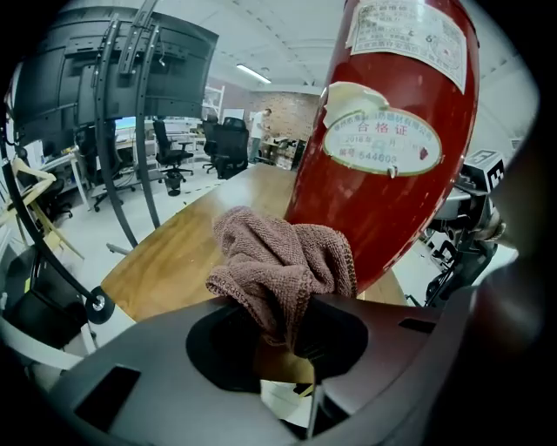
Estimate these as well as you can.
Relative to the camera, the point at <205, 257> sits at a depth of 20.9 cm.
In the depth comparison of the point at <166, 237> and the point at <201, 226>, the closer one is the point at <166, 237>.
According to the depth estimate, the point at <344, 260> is 8.0 cm from the camera.
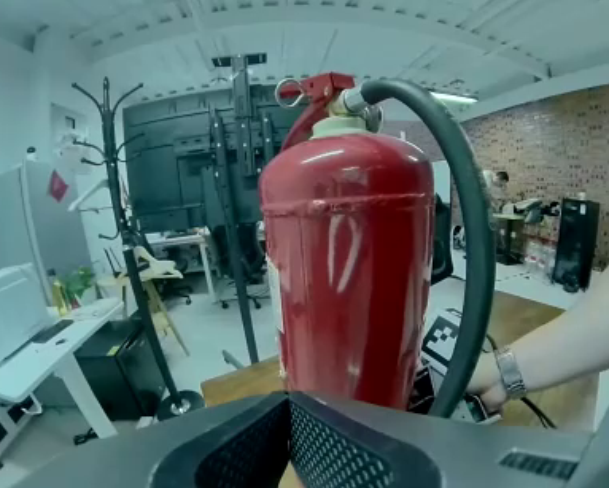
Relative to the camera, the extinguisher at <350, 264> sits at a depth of 13.6 cm.
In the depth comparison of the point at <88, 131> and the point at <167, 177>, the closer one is the point at <167, 177>.
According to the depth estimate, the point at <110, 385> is 89.0 cm from the camera.
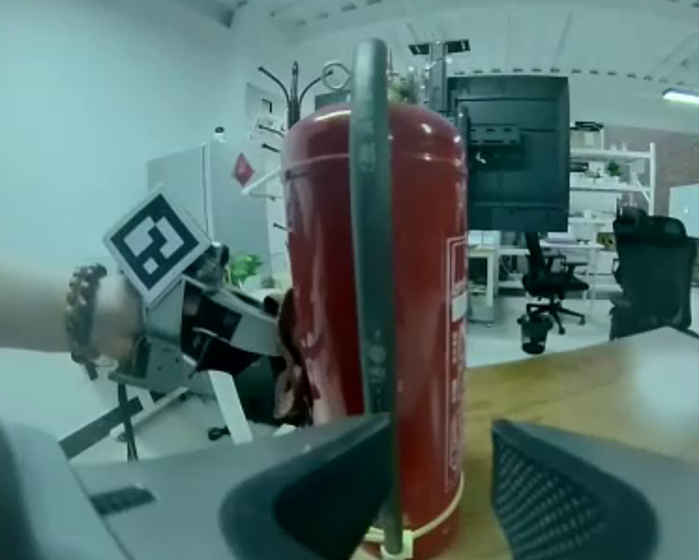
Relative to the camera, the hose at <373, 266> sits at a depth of 10.3 cm.
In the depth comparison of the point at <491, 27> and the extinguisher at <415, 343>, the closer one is the extinguisher at <415, 343>.
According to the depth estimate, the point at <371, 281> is 10.4 cm from the camera.
